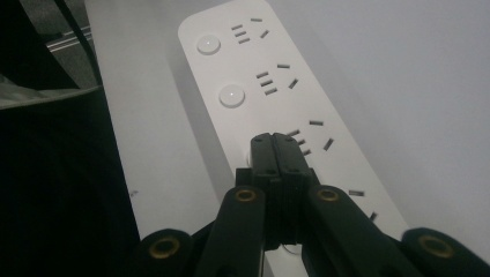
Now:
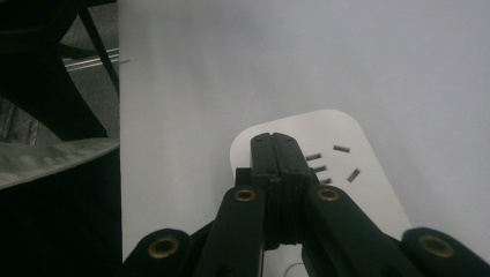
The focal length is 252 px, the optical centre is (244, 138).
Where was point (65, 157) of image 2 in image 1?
[51, 95]
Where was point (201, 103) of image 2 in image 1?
[159, 20]
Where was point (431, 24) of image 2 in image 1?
out of view
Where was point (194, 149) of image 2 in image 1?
[157, 52]
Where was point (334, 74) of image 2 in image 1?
out of view
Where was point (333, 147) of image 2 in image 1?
[252, 20]
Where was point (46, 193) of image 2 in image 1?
[42, 117]
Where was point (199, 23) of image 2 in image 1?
out of view
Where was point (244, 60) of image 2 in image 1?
out of view
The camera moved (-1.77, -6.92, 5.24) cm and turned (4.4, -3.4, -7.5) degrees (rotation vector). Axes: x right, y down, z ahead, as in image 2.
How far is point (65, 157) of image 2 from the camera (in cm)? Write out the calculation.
In image 1: (51, 95)
Lens distortion: small
Without the rotation = (51, 95) rotated by (-4.4, 3.4, 7.5) degrees = (82, 94)
Shift in y = 94 − 157 = -63 px
Pixels from centre = 94 − 138 = -44 px
Depth = (focal length × move down − pixels from centre × move ahead) ÷ shift = (252 × (-6.92) − (-44) × 5.24) ÷ (-63) = (-1743.84 − (-230.56)) ÷ (-63) = -1513.28 ÷ (-63) = 24.0 cm
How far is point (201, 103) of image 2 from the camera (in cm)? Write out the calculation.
In image 1: (159, 20)
Lens distortion: small
Without the rotation = (159, 20) rotated by (-4.4, 3.4, 7.5) degrees = (192, 36)
Shift in y = 36 − 103 = -67 px
Pixels from centre = 36 − 138 = -102 px
Depth = (focal length × move down − pixels from centre × move ahead) ÷ shift = (252 × (-6.92) − (-102) × 5.24) ÷ (-67) = (-1743.84 − (-534.48)) ÷ (-67) = -1209.36 ÷ (-67) = 18.1 cm
